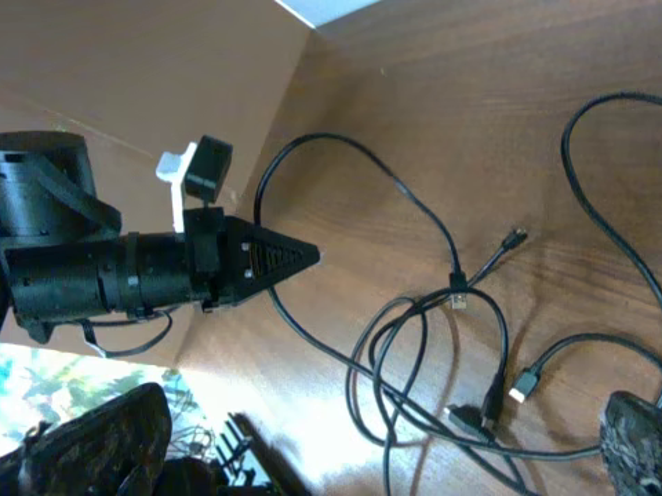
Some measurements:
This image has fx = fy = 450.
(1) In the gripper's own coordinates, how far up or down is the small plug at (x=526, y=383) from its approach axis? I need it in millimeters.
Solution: Down: 181 mm
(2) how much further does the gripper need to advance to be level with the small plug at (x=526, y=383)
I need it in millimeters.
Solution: About 213 mm
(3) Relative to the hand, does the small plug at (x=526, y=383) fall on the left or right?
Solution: Right
